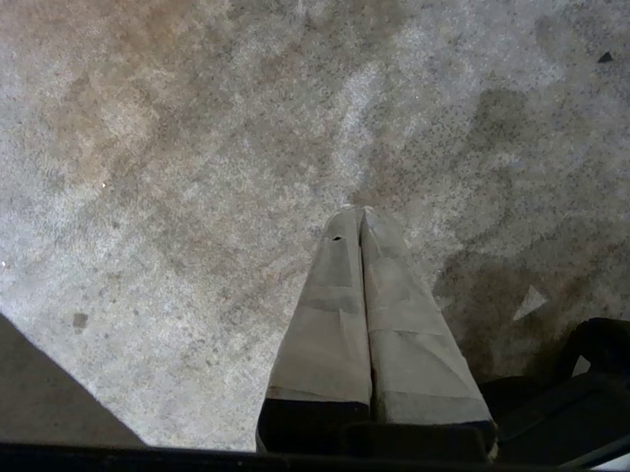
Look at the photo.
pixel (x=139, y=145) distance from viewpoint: 47.8 cm
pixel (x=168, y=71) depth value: 45.9 cm
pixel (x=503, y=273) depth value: 50.0 cm
